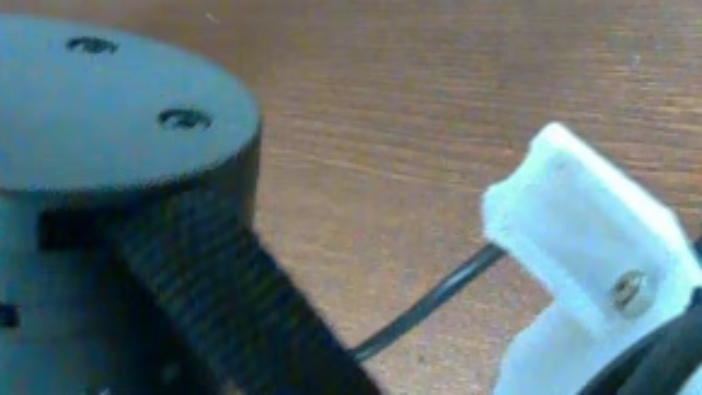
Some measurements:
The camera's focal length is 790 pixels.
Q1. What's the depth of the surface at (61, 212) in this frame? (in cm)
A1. 8 centimetres

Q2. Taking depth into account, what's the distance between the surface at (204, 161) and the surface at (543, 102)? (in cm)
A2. 30 centimetres

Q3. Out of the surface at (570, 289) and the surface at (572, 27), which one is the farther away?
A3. the surface at (572, 27)

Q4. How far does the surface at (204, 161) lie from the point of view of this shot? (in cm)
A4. 9 centimetres

